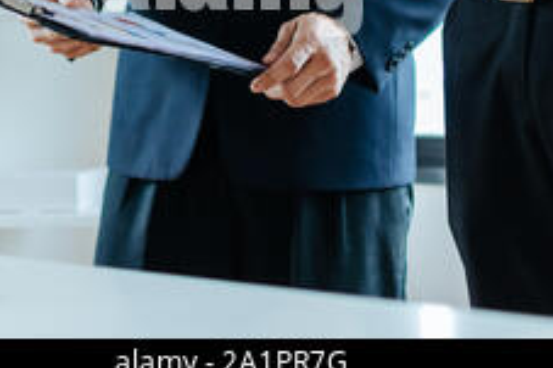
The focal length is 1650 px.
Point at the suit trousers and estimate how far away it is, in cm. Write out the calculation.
Location: (257, 230)
Endpoints: (103, 213), (405, 247)
Span in pixels = √((405 - 103)² + (247 - 213)²) = 304 px
Actual span ≈ 31.0 cm
Distance = focal length × actual span / span in pixels = 1650 × 31.0 / 304 = 168.3 cm
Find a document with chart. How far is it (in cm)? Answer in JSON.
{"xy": [101, 25], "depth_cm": 138.5}
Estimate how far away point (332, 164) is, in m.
1.656
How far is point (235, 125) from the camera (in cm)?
167.0
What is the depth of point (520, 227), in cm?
148.3
